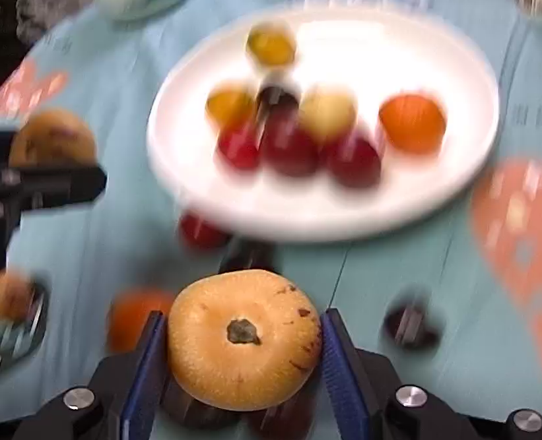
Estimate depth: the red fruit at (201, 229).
9.4 inches
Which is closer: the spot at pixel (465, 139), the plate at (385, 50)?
the spot at pixel (465, 139)
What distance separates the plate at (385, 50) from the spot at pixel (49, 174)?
11.4 inches
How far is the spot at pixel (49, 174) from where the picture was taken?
5.2 inches
